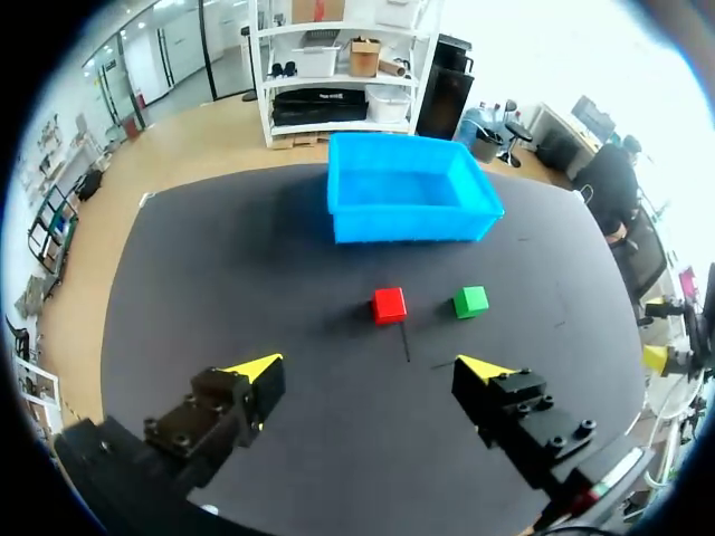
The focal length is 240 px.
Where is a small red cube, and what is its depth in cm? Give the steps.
Location: (388, 302)
Edges: (386, 289), (391, 322)
Size in the image = sqrt((391 - 386)**2 + (322 - 289)**2) = 33 px
Physical size ~ 3.5 cm
Depth = focal length * physical size / size in the image = 240 * 3.5 / 33 = 25.5 cm
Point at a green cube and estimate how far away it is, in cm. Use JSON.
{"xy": [470, 300], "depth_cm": 25.1}
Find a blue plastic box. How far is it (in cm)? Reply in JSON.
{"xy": [398, 187], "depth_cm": 35.8}
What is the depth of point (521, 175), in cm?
167.2
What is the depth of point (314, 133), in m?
1.518
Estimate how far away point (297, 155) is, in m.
1.449
